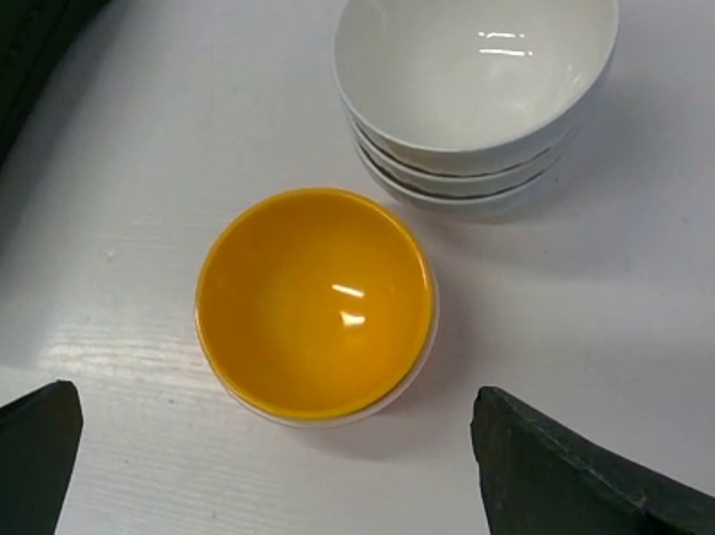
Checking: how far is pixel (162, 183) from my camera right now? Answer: 42.9cm
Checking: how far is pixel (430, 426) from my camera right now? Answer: 36.6cm
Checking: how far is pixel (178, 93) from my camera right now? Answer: 44.9cm
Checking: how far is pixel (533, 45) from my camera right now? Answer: 33.3cm
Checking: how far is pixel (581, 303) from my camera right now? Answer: 37.8cm
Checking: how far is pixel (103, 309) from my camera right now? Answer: 40.7cm
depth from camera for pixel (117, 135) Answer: 44.4cm
